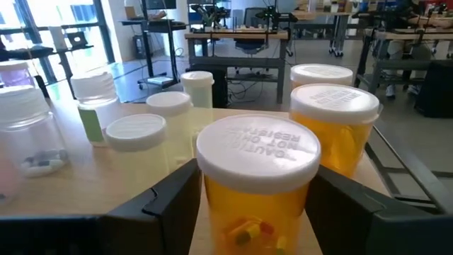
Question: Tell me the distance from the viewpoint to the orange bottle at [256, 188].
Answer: 0.071m

